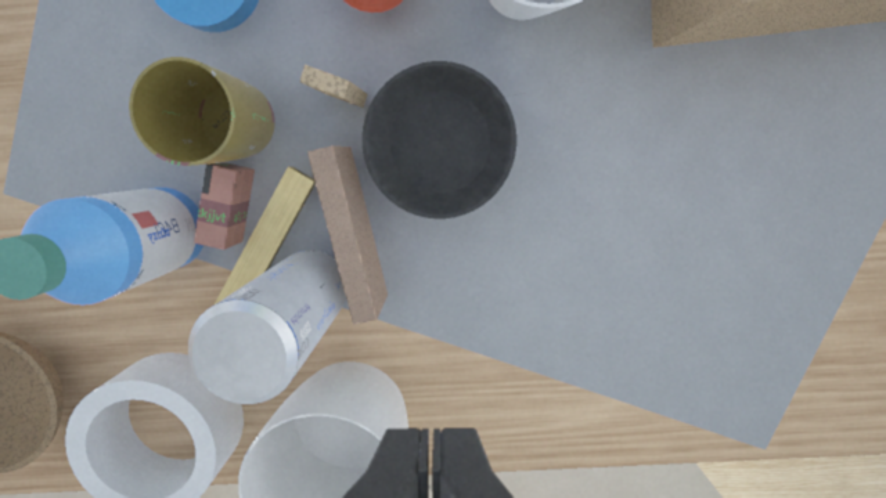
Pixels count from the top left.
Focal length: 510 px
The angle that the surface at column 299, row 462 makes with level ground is 82°.
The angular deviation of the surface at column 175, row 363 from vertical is 0°.
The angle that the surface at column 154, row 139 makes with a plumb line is 2°.
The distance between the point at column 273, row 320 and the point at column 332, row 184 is 0.095 m.
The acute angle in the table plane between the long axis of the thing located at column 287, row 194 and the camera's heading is 27°.
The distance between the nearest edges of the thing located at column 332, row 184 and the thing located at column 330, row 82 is 0.027 m.
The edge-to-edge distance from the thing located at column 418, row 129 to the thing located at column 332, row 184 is 0.012 m.
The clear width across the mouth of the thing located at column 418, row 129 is 0.092 m.
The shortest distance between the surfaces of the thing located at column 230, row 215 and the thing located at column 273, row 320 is 0.032 m.
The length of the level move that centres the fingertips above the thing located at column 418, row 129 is 0.077 m.
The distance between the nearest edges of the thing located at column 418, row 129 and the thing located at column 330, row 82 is 0.009 m.
